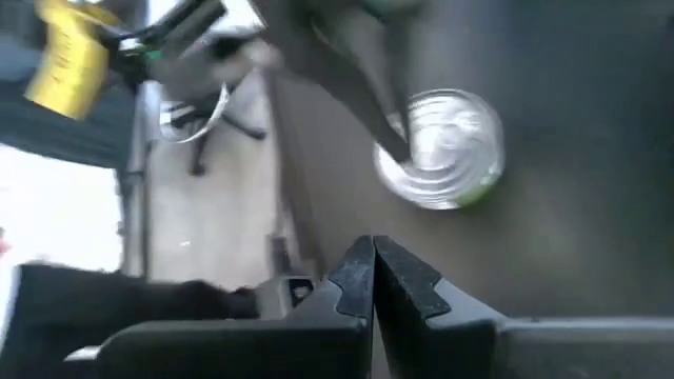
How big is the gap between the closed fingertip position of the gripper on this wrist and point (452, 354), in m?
0.062

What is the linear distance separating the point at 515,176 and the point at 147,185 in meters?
2.104

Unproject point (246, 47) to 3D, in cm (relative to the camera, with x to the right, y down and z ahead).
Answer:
(-4.9, -7.2, 17.3)

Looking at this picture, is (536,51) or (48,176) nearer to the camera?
(536,51)

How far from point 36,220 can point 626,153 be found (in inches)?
81.46

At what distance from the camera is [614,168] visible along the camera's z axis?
219 millimetres

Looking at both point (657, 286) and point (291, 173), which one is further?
point (291, 173)

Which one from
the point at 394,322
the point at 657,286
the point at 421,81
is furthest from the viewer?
the point at 421,81

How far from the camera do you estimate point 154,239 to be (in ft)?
5.856

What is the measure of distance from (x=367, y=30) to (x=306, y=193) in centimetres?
20.9

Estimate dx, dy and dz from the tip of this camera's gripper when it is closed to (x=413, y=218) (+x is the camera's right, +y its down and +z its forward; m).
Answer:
(0.046, 0.005, 0.168)

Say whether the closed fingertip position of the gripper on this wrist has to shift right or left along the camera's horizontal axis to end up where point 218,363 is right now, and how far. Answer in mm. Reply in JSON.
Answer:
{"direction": "left", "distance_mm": 23}

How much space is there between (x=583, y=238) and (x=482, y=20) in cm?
19.7

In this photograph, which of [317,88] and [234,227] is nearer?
[317,88]

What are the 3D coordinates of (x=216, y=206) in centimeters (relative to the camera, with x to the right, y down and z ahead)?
(-60.1, 8.4, 160.7)

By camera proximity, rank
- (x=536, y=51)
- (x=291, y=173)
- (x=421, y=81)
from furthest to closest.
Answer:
(x=291, y=173), (x=421, y=81), (x=536, y=51)

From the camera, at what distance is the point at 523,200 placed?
24.1 centimetres

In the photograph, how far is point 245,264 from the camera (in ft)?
4.647

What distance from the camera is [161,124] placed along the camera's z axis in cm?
197.3

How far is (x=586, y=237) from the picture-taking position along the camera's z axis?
0.217 m

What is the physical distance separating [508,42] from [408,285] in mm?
278

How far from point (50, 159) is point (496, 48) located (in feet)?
6.775

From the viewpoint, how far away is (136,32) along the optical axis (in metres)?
0.526

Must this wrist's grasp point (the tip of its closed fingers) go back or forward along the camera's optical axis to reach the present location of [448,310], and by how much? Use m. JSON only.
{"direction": "back", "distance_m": 0.049}

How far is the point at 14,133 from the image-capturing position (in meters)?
1.534

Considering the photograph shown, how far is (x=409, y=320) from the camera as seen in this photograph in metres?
0.066

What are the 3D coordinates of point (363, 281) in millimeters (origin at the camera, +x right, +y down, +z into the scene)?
(4, 19, 71)
